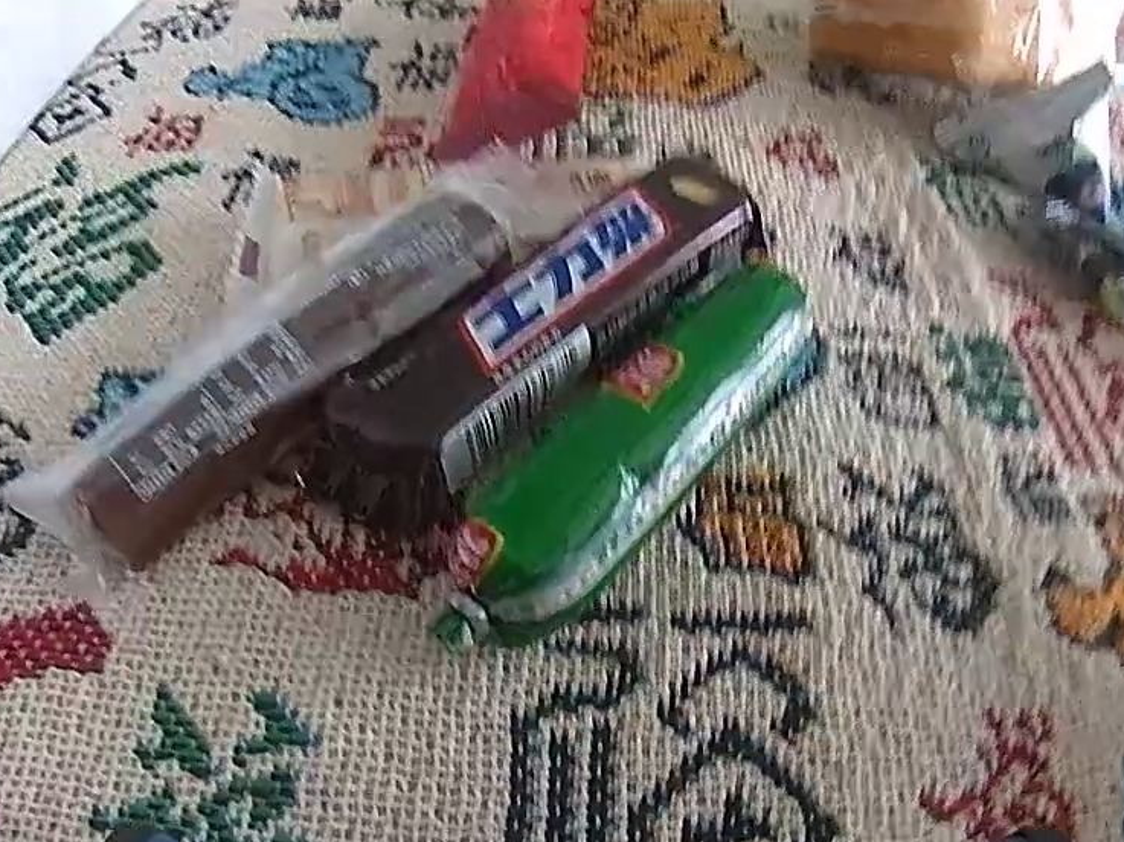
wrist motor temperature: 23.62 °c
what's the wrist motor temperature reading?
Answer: 23.62 °c
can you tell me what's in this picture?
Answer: a few wrapped snack-like items, including two brown bars and a shiny green packet, are lying on a patterned woven cloth with more packages behind them.
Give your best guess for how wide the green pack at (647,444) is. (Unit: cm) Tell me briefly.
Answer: Looks like 2.3 centimetres.
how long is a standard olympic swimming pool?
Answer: an olympic swimming pool is 50 metres long.
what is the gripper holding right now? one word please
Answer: nothing
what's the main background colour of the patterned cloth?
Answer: beige
